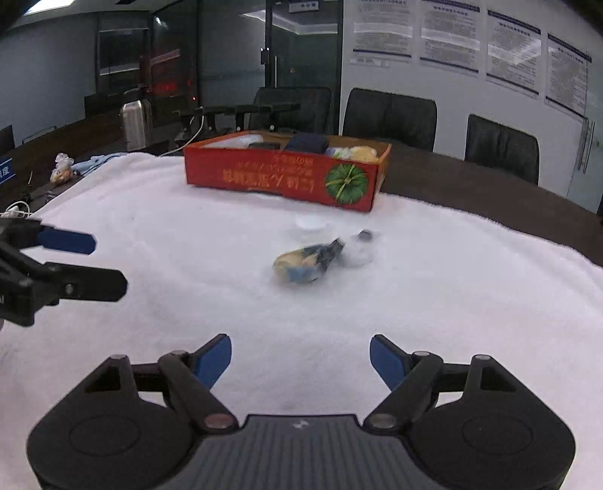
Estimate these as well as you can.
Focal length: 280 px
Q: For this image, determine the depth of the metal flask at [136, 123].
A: 81.9 centimeters
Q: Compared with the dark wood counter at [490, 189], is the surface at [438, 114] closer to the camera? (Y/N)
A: N
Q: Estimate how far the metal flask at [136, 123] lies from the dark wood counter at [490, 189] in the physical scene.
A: 118.8 centimeters
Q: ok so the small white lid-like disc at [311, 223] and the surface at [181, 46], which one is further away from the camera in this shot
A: the surface at [181, 46]
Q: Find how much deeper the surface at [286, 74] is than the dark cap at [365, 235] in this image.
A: 226.2 centimeters
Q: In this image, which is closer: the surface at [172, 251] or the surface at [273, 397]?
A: the surface at [273, 397]
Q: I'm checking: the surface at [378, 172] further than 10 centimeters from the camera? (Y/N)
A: Y
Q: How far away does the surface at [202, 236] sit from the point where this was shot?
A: 31.2 centimeters
